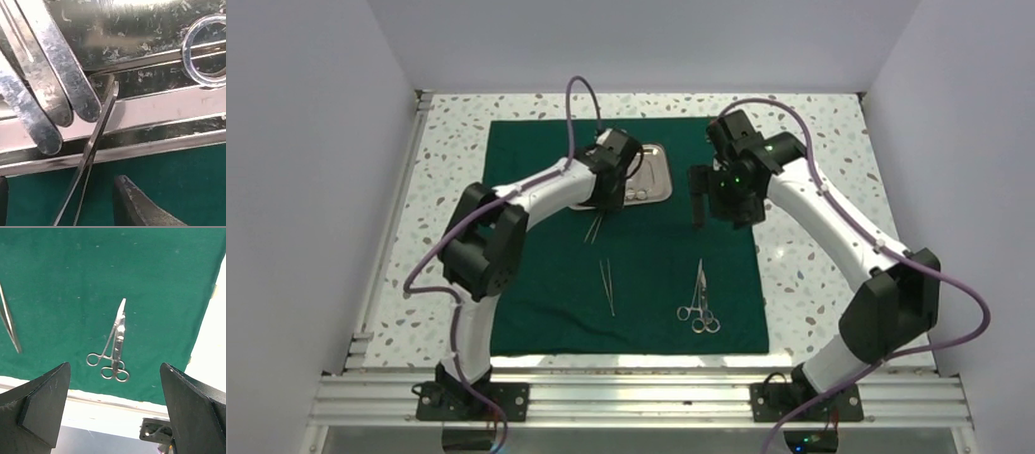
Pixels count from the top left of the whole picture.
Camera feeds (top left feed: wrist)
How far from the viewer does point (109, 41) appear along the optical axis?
0.154m

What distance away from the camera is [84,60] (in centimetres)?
15.7

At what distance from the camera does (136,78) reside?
6.22 inches

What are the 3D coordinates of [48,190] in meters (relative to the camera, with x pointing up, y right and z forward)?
(-0.036, -0.030, 0.172)

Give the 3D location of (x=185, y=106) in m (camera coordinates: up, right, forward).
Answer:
(0.003, 0.030, 0.160)

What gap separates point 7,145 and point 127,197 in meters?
0.071

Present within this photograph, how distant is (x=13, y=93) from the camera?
0.520 ft

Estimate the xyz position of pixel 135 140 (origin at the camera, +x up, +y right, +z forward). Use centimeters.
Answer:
(-1.2, 0.9, 16.3)

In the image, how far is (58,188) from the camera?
0.564 ft

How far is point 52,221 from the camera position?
6.94 inches

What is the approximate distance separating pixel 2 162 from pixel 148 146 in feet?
0.215

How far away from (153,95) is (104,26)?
1.37 inches

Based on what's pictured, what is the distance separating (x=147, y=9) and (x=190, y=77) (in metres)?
0.033

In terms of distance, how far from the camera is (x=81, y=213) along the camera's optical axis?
0.574ft

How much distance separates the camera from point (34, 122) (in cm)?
16.1

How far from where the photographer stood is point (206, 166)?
168 mm

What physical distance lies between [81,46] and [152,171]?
6.3 cm

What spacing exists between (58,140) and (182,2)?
0.076 m
